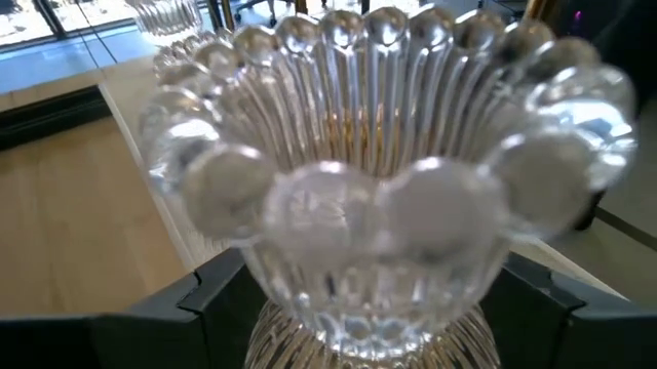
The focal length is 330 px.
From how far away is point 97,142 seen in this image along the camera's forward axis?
1.490 feet

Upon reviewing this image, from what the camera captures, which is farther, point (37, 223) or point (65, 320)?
point (37, 223)

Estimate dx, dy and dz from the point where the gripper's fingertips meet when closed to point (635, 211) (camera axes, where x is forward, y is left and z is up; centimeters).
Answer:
(132.4, -129.8, -9.5)

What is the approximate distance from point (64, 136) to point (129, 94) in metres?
0.32

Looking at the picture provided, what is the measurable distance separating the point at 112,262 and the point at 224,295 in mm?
322

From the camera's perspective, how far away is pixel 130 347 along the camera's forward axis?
4.0cm

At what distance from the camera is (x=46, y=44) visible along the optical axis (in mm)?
2824

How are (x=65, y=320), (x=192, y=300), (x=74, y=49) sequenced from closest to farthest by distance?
(x=65, y=320) < (x=192, y=300) < (x=74, y=49)

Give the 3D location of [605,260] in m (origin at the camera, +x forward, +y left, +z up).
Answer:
(1.272, -1.043, -0.292)

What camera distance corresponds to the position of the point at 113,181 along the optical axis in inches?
15.72

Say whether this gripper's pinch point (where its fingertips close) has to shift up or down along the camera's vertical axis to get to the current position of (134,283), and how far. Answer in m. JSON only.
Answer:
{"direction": "down", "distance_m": 0.072}

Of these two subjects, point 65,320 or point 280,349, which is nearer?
point 65,320

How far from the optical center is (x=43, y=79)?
2.39 meters

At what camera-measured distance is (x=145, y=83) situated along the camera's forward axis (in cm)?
25.9

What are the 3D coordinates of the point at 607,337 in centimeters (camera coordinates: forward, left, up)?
(5.1, -4.2, -2.4)

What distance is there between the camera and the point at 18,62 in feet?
8.52

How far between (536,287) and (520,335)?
12 millimetres

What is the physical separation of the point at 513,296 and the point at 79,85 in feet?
2.27

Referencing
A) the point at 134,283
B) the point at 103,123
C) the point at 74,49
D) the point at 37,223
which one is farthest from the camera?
the point at 74,49

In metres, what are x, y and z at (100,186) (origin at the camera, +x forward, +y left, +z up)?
(0.394, 0.281, -0.001)

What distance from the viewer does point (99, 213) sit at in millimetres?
363

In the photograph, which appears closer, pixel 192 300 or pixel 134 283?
pixel 192 300

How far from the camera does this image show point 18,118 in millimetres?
468

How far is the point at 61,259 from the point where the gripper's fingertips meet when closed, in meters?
0.36

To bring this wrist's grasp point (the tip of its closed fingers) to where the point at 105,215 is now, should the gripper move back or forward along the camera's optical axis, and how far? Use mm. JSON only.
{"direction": "forward", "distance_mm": 253}

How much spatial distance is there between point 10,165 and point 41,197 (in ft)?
0.31

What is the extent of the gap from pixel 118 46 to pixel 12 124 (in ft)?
9.41
